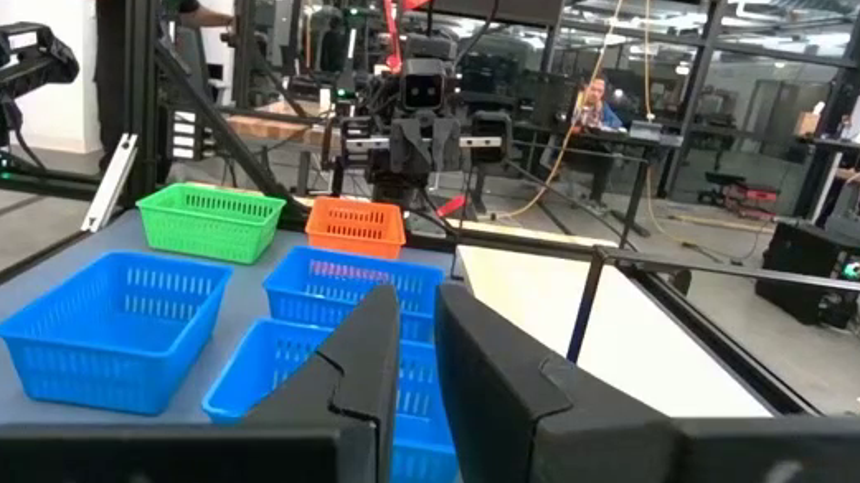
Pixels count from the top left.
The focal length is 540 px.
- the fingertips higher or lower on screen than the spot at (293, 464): higher
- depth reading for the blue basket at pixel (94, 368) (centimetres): 33.6
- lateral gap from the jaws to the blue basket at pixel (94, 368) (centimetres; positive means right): -18.8
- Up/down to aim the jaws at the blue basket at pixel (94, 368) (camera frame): down
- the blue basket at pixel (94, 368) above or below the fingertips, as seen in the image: below
